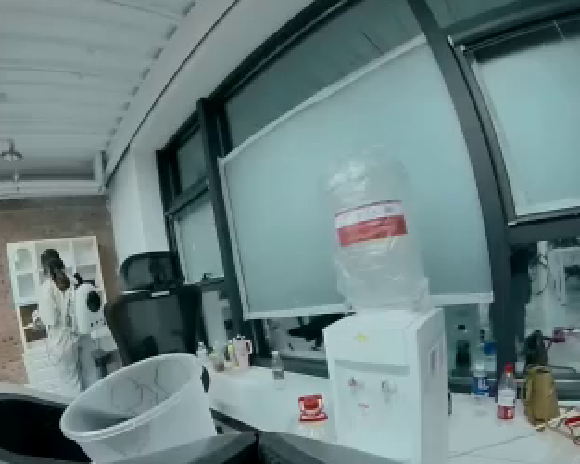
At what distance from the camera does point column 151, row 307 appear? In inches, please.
That's 48.0 in.
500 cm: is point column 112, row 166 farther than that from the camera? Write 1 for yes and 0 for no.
0
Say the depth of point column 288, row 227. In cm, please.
Estimated at 175.8 cm.
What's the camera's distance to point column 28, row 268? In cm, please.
It's 223.9 cm away.
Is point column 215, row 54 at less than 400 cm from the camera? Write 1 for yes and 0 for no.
1
